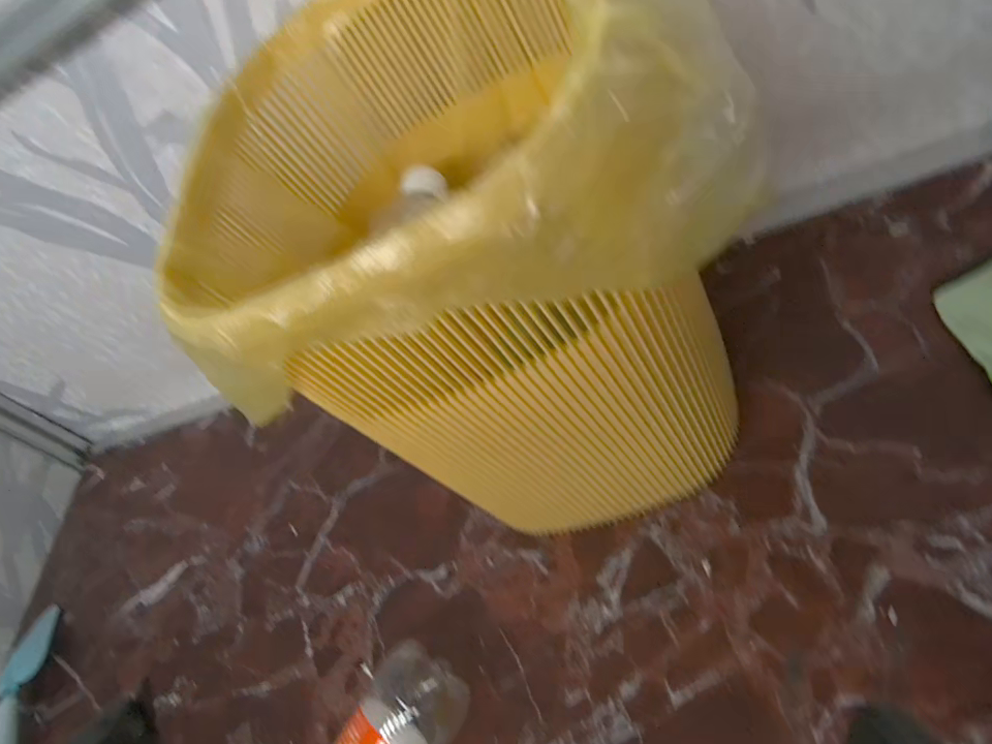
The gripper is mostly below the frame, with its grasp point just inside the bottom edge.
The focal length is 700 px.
the bin @ <522, 438> left/right of gripper = right
forward distance from the gripper tips along the gripper's axis to the bin @ <522, 438> (centimeters) = 25.4
